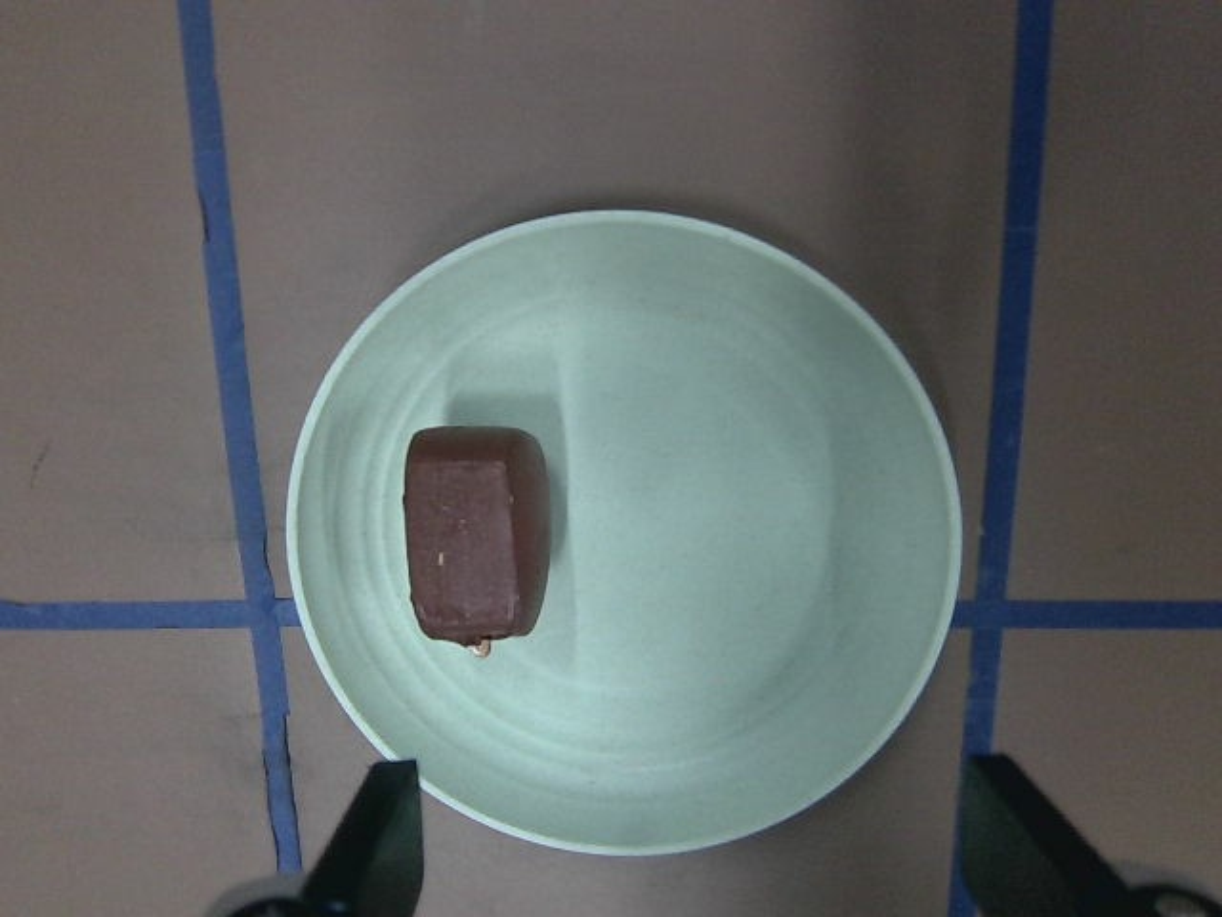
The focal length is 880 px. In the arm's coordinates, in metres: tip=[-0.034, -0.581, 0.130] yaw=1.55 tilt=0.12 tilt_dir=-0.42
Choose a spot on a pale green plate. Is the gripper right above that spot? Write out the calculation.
Pale green plate: pixel (745, 619)
Going straight down, the gripper lands at: (673, 555)
Error right in the picture: about 0.024 m
Error up in the picture: about -0.021 m
Picture right, in the arm's axes = (cos(yaw), sin(yaw)) = (cos(1.55), sin(1.55)) = (0.021, 1.000)
Picture up, in the arm's axes = (-sin(yaw), cos(yaw)) = (-1.000, 0.021)
Move = error right * picture right + error up * picture up = 0.024 * (0.021, 1.000) + (-0.021) * (-1.000, 0.021) = (0.022, 0.024) m
Goal = tip + move = (-0.034, -0.581) + (0.022, 0.024) = (-0.012, -0.557) m
Length of the move = sqrt(0.022^2 + 0.024^2) = 0.033 m
Lined up (within 0.02 m)? 0.033 >= 0.02, so no
